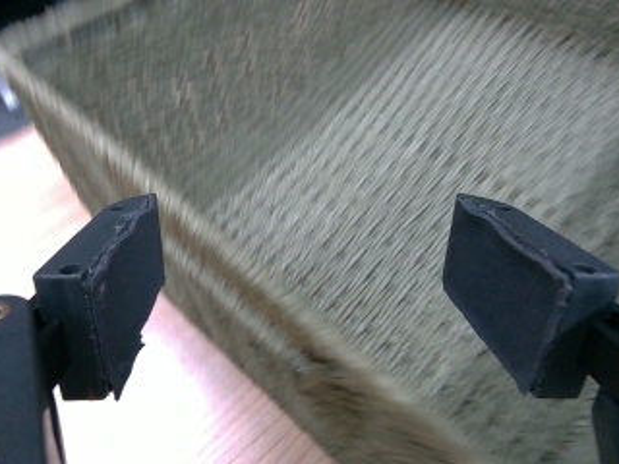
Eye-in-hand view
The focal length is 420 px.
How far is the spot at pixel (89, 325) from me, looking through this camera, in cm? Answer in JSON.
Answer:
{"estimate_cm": 6.9}
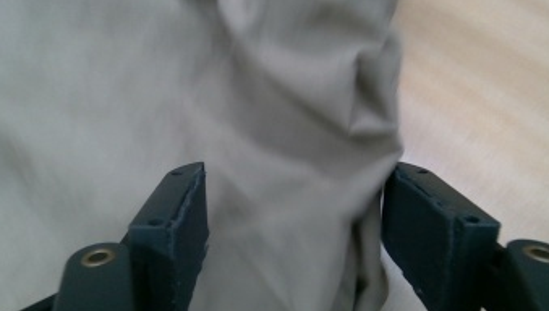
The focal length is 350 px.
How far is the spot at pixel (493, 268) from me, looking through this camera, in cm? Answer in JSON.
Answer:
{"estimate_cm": 6.7}
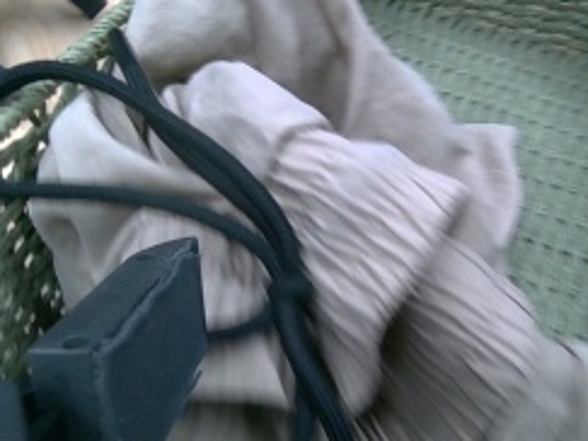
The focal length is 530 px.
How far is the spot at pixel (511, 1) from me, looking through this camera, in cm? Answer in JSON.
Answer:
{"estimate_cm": 38.7}
